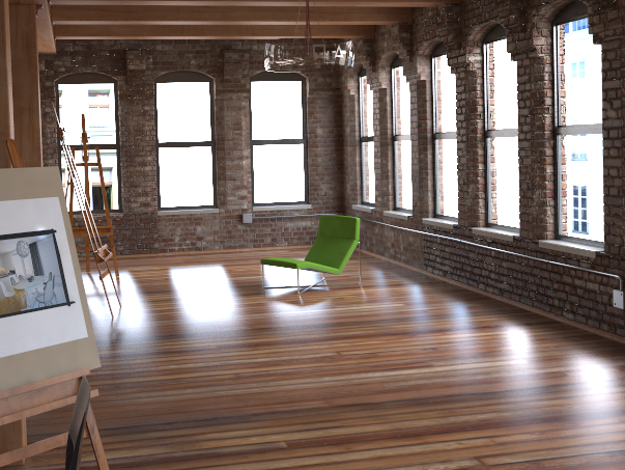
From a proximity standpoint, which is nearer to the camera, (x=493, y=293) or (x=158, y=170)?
(x=493, y=293)

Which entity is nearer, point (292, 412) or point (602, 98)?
point (292, 412)

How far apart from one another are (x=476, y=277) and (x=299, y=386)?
4197 mm

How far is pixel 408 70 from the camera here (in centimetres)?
1152

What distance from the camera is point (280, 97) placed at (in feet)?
47.8

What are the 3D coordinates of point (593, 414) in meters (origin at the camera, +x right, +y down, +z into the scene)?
(1.65, 1.05, 5.51)

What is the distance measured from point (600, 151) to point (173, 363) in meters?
3.97

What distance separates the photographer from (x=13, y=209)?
4018mm

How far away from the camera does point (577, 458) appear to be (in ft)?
15.7

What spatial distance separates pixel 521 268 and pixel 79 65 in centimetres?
770

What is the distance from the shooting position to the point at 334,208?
1477cm

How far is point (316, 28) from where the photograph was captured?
12494mm

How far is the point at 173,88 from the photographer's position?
46.4ft

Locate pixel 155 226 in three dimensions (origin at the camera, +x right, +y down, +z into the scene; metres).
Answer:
(-2.41, -0.13, 14.07)

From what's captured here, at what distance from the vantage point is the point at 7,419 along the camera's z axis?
3720 millimetres

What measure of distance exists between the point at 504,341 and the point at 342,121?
7630 mm

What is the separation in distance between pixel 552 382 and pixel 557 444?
1297 mm

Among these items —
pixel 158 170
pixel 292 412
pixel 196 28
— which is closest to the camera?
pixel 292 412

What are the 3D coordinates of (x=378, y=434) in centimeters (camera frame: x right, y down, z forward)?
(37, 111, 523)

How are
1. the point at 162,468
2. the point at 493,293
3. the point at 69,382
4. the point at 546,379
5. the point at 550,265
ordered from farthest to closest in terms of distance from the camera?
the point at 493,293 > the point at 550,265 > the point at 546,379 > the point at 162,468 > the point at 69,382

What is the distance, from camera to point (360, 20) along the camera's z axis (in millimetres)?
11125

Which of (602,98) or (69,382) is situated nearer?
(69,382)

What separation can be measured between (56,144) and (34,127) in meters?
4.91
